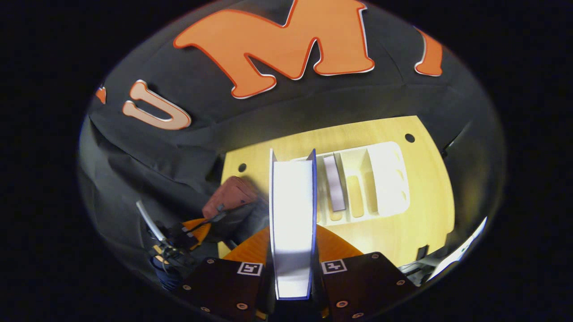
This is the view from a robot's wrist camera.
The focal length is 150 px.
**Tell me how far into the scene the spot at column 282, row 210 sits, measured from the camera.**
11.1 cm

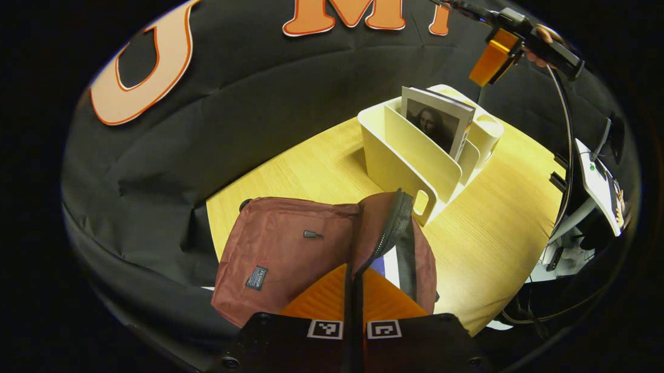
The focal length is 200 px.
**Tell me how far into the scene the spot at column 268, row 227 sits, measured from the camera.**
35.9 cm

